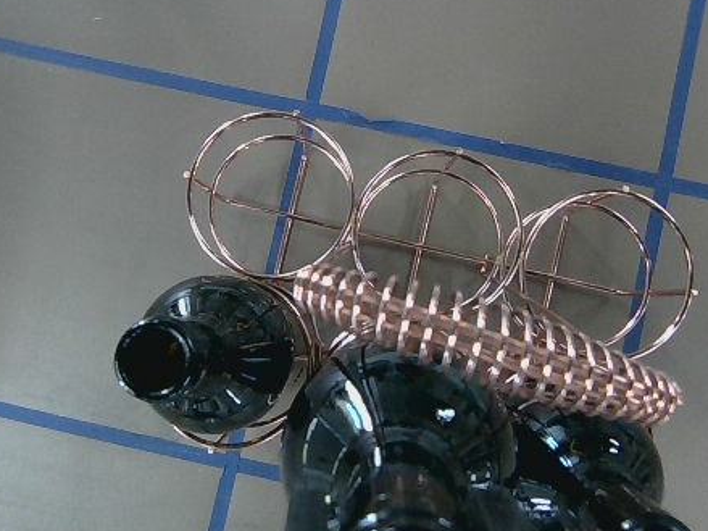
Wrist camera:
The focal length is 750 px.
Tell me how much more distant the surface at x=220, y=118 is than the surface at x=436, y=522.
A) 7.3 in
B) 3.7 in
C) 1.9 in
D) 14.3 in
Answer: D
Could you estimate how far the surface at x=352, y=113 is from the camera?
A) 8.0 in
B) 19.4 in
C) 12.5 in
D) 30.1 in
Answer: B
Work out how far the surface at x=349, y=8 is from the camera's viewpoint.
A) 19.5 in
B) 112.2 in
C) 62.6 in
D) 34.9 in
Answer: A
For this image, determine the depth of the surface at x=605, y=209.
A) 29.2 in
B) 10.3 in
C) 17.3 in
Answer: C
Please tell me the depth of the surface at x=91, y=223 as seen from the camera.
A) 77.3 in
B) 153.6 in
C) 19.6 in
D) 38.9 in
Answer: C
